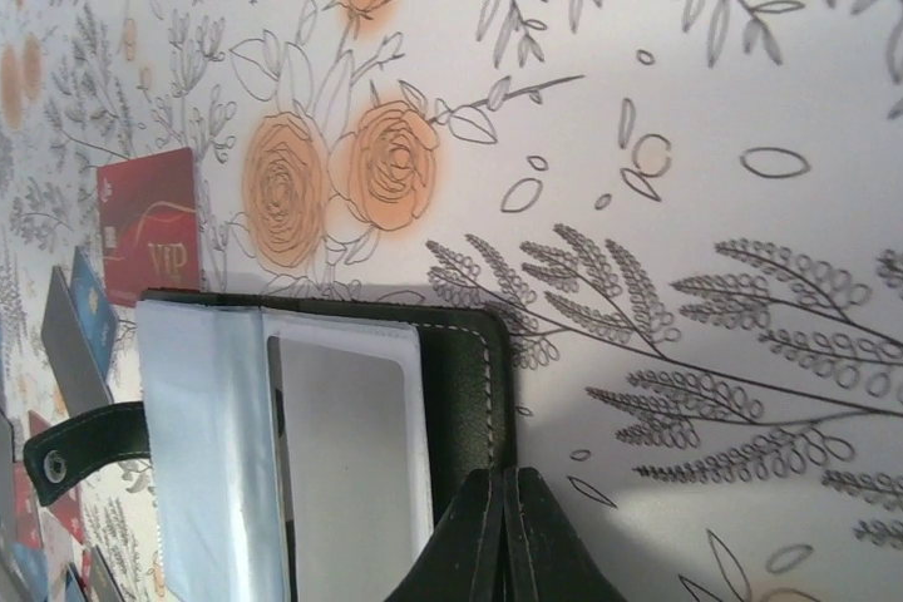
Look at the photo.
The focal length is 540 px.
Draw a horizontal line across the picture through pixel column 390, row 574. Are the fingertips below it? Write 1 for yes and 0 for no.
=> 0
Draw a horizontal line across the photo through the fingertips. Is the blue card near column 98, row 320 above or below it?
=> above
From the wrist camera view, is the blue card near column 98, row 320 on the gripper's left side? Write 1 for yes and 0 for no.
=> 1
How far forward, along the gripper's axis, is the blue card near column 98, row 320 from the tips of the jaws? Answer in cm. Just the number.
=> 12.6
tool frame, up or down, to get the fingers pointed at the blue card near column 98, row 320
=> down
